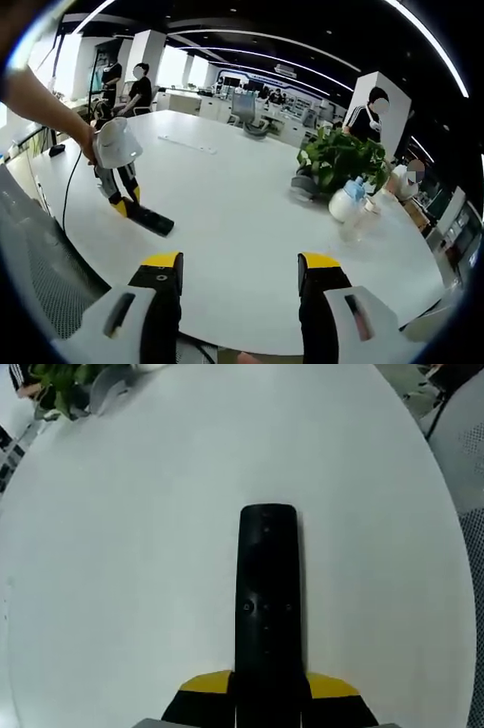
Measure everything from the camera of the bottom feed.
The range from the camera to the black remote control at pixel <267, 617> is 4.4 inches.
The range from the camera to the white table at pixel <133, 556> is 6.7 inches.
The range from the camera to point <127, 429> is 10.2 inches.
